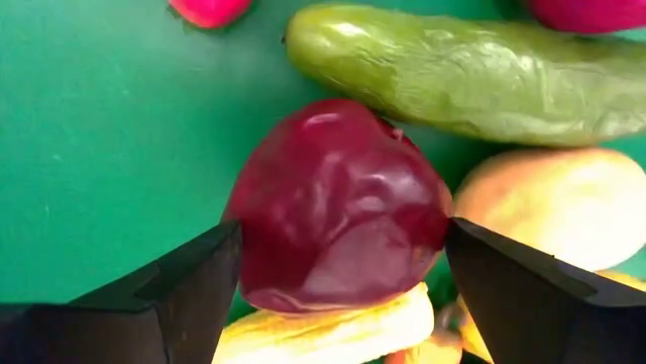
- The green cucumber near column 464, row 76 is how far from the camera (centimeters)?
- 11.1cm.
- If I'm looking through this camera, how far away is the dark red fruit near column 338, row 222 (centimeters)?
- 8.8cm.
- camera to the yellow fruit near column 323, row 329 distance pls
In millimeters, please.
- 152mm.
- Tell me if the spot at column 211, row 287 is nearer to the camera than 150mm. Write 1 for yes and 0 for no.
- 1
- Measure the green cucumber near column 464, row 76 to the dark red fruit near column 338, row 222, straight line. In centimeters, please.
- 6.8cm.
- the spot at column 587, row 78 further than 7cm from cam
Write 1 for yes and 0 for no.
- 1
